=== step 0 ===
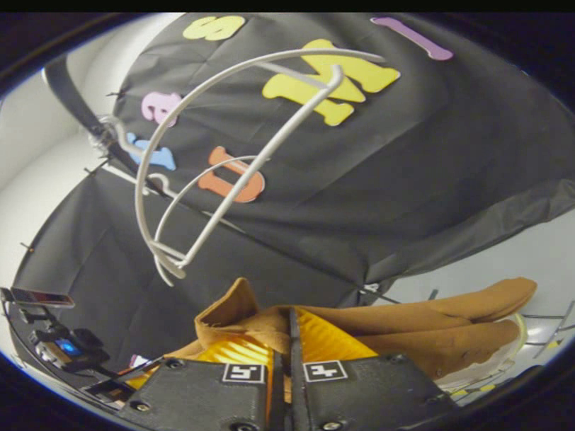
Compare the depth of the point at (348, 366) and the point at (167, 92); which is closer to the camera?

point at (348, 366)

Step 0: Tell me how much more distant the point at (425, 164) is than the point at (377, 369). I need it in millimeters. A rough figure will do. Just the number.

528

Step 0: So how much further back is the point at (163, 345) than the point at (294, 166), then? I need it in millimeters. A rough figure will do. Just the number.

310

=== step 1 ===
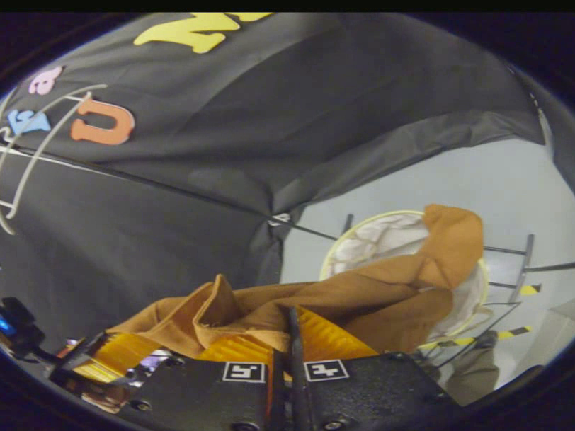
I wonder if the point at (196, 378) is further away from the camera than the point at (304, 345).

No.

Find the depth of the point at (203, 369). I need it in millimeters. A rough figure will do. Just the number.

60

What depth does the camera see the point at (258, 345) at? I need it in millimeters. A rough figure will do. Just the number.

90

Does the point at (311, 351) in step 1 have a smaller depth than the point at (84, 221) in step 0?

Yes.

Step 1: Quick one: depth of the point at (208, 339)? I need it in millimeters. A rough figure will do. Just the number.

96

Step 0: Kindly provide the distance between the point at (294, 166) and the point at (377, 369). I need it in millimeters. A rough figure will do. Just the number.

686

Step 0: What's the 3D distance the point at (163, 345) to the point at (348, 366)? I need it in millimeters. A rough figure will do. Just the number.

1480

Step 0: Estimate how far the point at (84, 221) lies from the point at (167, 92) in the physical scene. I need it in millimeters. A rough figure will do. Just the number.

1067

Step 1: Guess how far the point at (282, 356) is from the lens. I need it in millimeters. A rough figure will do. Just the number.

83

